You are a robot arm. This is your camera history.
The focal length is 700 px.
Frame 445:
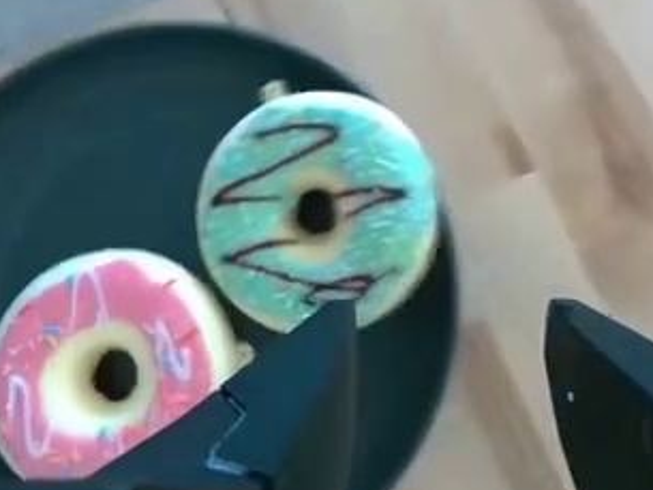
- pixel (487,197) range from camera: 26.9 cm
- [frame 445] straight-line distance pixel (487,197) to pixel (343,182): 7.3 cm
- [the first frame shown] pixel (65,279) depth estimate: 23.5 cm
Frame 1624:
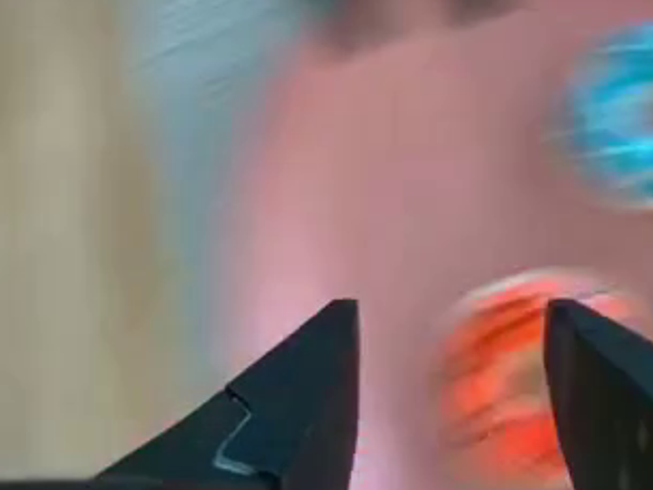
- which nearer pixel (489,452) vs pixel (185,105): Pixel (489,452)
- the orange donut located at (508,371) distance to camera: 15.6 cm
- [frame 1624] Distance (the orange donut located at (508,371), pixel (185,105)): 13.9 cm
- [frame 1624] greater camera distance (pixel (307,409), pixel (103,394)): Pixel (103,394)
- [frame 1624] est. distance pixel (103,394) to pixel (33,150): 9.3 cm
